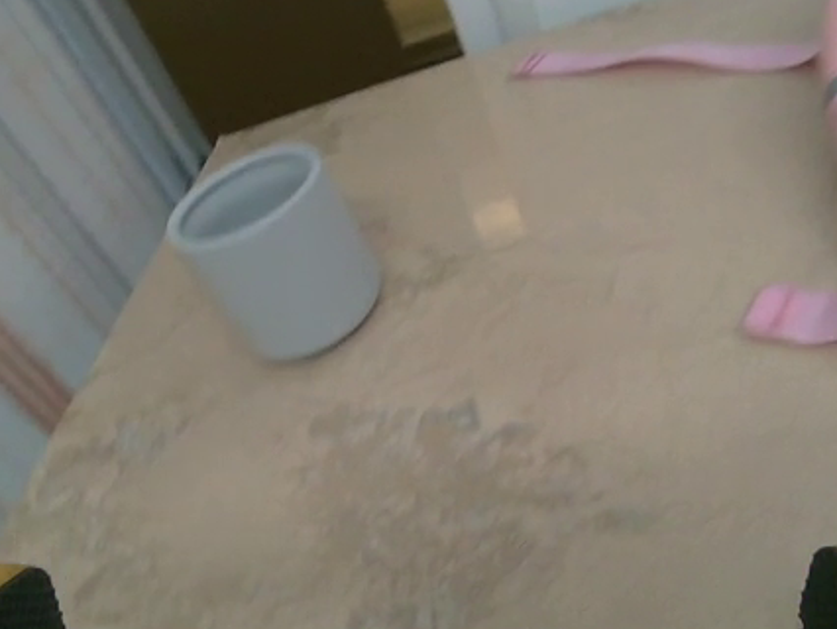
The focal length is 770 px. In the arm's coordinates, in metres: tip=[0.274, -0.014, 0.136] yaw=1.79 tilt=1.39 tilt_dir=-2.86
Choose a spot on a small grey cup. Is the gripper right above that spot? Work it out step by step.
Small grey cup: at (274, 248)
Spot straight below the gripper: below the image
Gap right in the image: about -0.085 m
Gap up in the image: about 0.204 m
Image right, in the arm's axes = (cos(yaw), sin(yaw)) = (cos(1.79), sin(1.79)) = (-0.217, 0.976)
Image up, in the arm's axes = (-sin(yaw), cos(yaw)) = (-0.976, -0.217)
Move = gap right * image right + gap up * image up = -0.085 * (-0.217, 0.976) + 0.204 * (-0.976, -0.217) = (-0.181, -0.127) m
Target = tip + move = (0.274, -0.014) + (-0.181, -0.127) = (0.093, -0.141) m
Length of the move = sqrt((-0.181)^2 + (-0.127)^2) = 0.221 m
Lined up (within 0.02 m)? 0.221 >= 0.02, so no
